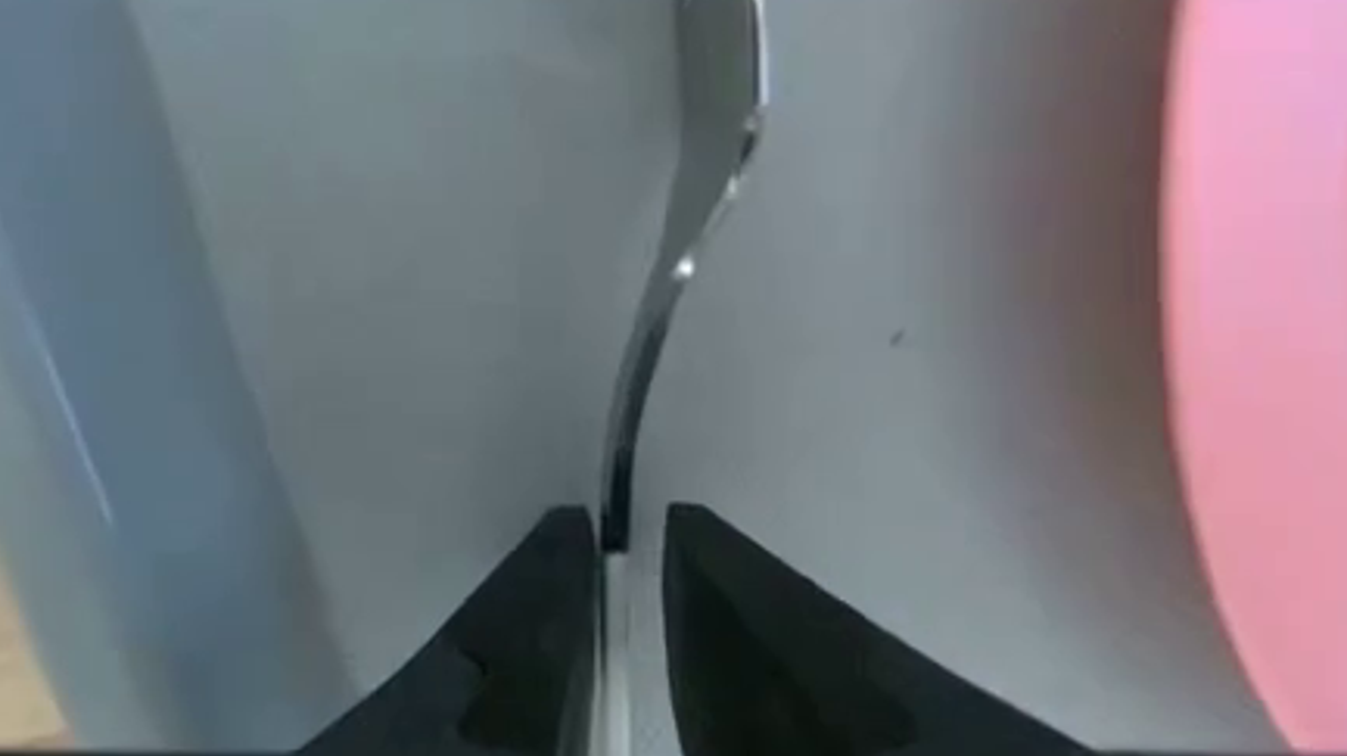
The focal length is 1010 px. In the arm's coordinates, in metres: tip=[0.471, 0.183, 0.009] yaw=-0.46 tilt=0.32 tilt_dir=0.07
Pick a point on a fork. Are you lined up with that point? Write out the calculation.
Fork: at (689, 147)
Where the gripper would land: (609, 540)
Error right in the image ≈ 0.007 m
Error up in the image ≈ 0.042 m
Image right, in the arm's axes = (cos(yaw), sin(yaw)) = (cos(-0.46), sin(-0.46)) = (0.896, -0.444)
Image up, in the arm's axes = (-sin(yaw), cos(yaw)) = (0.444, 0.896)
Move = error right * image right + error up * image up = 0.007 * (0.896, -0.444) + 0.042 * (0.444, 0.896) = (0.025, 0.035) m
Target = tip + move = (0.471, 0.183) + (0.025, 0.035) = (0.496, 0.218) m
Distance to move = sqrt(0.025^2 + 0.035^2) = 0.043 m
Lined up (within 0.02 m)? 0.043 >= 0.02, so no
